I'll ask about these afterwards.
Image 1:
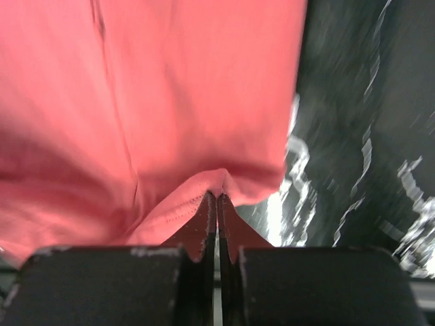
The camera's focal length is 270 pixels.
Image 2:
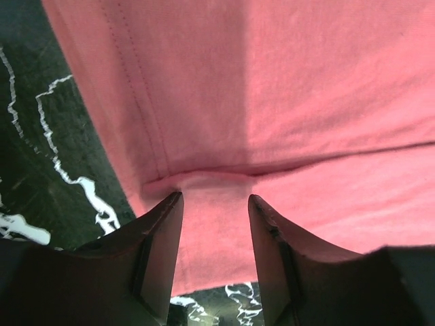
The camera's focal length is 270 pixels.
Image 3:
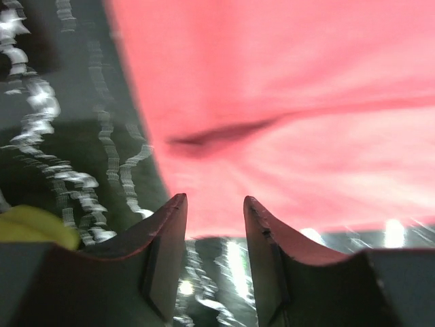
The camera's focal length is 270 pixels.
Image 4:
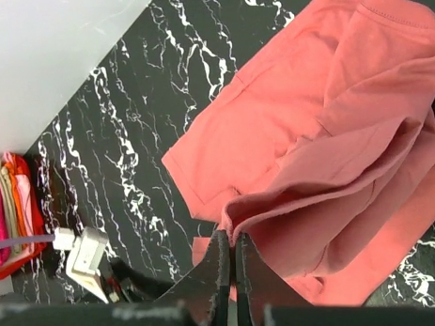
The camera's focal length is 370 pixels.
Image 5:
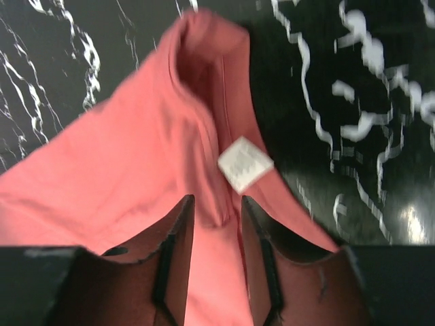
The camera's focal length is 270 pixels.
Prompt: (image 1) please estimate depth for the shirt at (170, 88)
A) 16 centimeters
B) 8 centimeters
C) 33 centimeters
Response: A

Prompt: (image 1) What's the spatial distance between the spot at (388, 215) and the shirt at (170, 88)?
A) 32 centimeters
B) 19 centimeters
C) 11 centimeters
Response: B

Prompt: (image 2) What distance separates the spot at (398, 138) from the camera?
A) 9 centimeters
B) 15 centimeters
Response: B

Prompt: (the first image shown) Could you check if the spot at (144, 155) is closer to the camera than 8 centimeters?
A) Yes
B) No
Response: B

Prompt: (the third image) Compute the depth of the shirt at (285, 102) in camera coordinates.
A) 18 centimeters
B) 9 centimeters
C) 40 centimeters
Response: A

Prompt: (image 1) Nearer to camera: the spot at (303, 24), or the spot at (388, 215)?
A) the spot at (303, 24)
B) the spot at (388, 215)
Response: A

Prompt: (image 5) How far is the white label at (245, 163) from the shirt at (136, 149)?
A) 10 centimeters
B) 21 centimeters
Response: A

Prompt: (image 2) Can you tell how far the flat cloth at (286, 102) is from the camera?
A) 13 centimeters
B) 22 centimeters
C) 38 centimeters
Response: A

